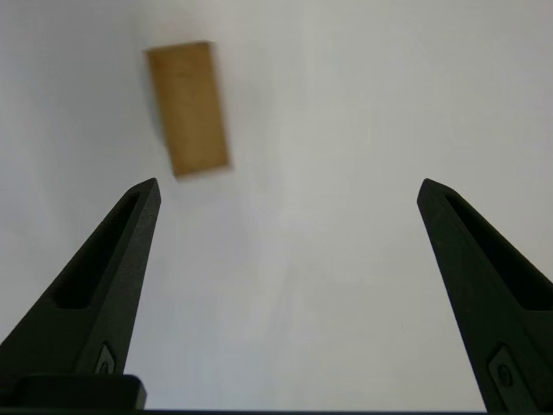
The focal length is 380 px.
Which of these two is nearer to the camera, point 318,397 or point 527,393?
point 527,393

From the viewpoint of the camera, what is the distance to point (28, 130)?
227 mm

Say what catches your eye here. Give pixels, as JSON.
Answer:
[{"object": "rectangular block", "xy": [187, 107]}]

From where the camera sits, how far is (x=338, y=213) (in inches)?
12.51

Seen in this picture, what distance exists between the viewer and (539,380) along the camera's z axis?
75 millimetres

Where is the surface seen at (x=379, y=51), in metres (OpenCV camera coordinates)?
(0.074, -0.112, 0.276)

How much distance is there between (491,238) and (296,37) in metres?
0.201

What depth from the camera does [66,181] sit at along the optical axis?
0.245 metres

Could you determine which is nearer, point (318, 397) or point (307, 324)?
point (307, 324)

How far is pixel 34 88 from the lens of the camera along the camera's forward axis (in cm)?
22.0

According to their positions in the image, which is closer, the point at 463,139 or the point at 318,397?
the point at 463,139

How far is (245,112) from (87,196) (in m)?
0.124

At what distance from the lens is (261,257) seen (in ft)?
1.027

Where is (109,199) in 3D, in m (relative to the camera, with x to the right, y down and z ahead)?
(-0.118, -0.006, 0.258)

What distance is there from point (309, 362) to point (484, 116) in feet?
0.898

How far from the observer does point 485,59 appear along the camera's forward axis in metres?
0.303

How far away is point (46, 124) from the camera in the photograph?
22.9 cm

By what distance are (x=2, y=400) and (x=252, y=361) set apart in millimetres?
312
